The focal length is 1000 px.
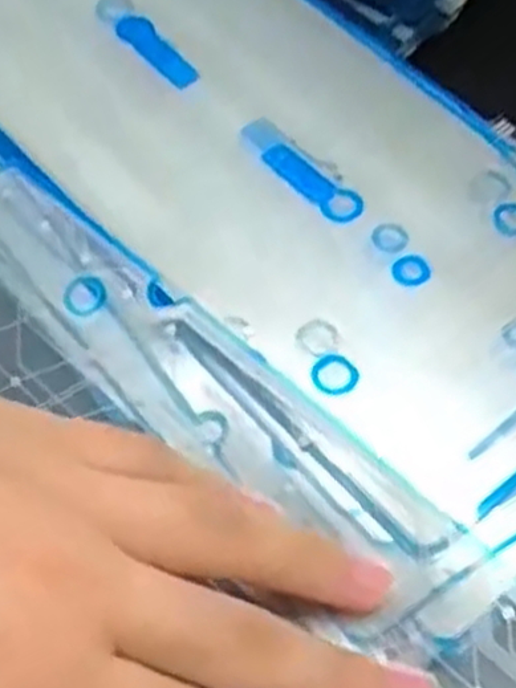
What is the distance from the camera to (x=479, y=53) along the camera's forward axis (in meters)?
0.409

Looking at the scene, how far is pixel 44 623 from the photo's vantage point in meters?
0.186

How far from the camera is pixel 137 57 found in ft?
1.105

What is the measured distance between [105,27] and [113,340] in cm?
12.4

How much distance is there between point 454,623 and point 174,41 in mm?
212

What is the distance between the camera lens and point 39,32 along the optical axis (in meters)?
0.343

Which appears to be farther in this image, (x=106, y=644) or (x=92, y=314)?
(x=92, y=314)

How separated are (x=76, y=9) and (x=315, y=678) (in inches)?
9.50

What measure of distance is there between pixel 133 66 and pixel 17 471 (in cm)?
17.3

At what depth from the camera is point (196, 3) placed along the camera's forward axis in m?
0.355

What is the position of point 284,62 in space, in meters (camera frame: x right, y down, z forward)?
(0.008, -0.087, 0.336)

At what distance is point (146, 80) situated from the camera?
33.1 centimetres

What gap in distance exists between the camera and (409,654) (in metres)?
0.231

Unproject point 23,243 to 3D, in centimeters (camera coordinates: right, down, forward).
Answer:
(-6.7, -2.8, 29.0)

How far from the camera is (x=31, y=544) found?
19.1 cm

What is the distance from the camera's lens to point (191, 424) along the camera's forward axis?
0.263 metres

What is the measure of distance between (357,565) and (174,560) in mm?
45

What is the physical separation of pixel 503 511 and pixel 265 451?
61 mm

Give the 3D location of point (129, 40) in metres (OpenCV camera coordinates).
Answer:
(-0.043, -0.098, 0.346)
